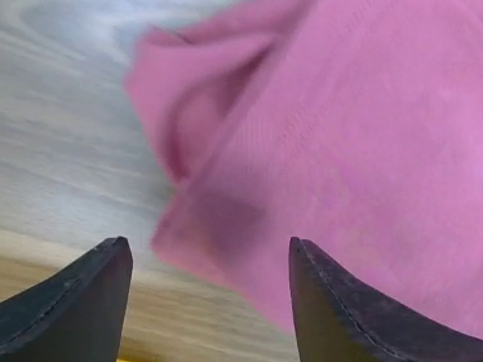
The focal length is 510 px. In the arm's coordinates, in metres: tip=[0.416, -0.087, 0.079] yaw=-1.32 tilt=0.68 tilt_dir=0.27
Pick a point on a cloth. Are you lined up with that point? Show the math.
Cloth: at (419, 109)
Going straight down, the gripper lands at: (213, 218)
Offset right in the image ≈ 0.072 m
Offset up in the image ≈ 0.038 m
Image right, in the arm's axes = (cos(yaw), sin(yaw)) = (cos(-1.32), sin(-1.32)) = (0.248, -0.969)
Image up, in the arm's axes = (-sin(yaw), cos(yaw)) = (0.969, 0.248)
Move = offset right × image right + offset up × image up = 0.072 × (0.248, -0.969) + 0.038 × (0.969, 0.248) = (0.055, -0.060) m
New position = tip + move = (0.416, -0.087) + (0.055, -0.060) = (0.471, -0.147) m
Distance to move = √(0.055² + (-0.060)²) = 0.081 m
Lined up (within 0.02 m)? 0.081 ≥ 0.02, so no
